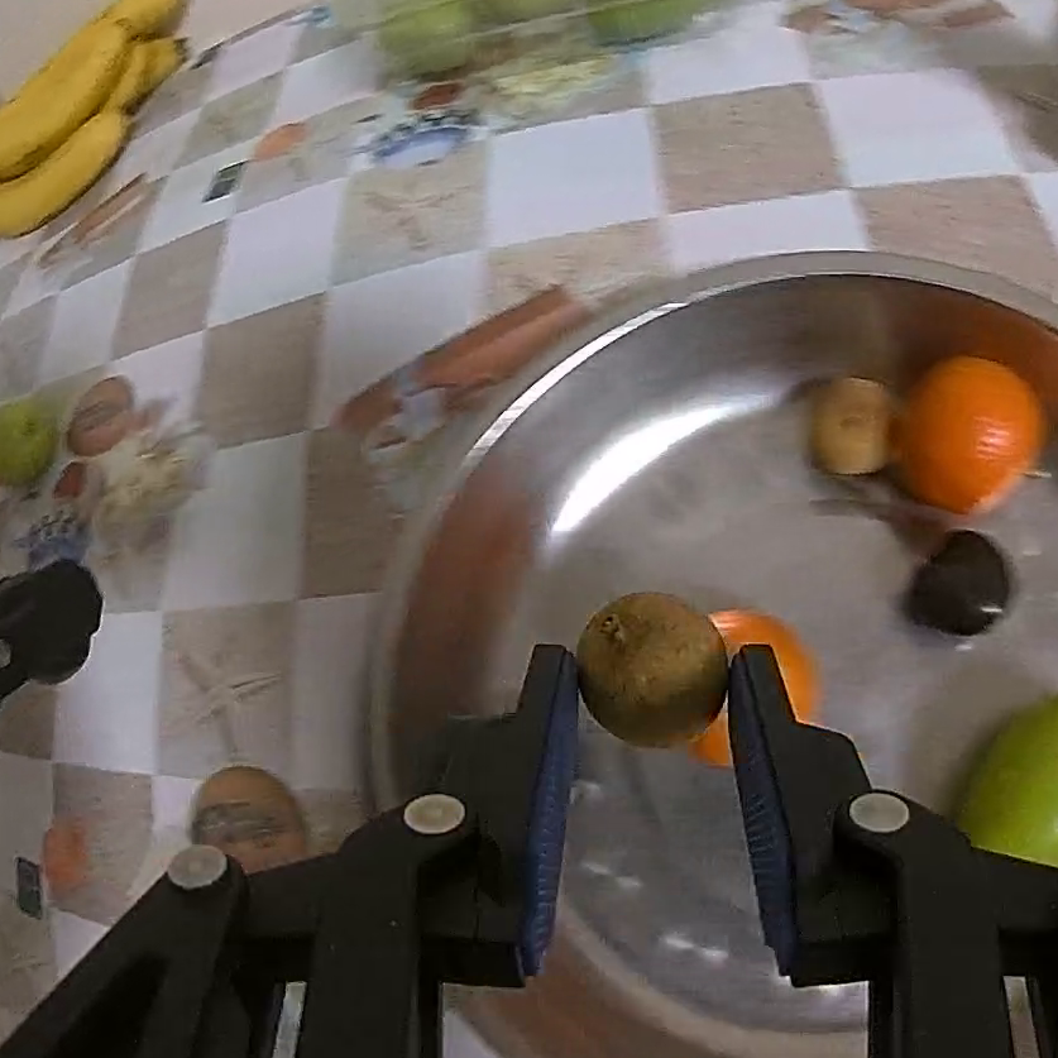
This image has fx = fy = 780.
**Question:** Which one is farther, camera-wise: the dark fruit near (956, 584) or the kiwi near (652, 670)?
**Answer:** The dark fruit, by depth.

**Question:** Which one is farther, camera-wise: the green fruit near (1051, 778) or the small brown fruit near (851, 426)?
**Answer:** The small brown fruit, by depth.

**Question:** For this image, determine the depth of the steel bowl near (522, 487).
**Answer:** The steel bowl near (522, 487) sits about 21.6 centimeters away.

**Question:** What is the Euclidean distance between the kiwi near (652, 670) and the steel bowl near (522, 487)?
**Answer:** Approximately 10.8 centimeters.

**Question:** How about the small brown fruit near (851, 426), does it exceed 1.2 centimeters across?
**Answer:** yes

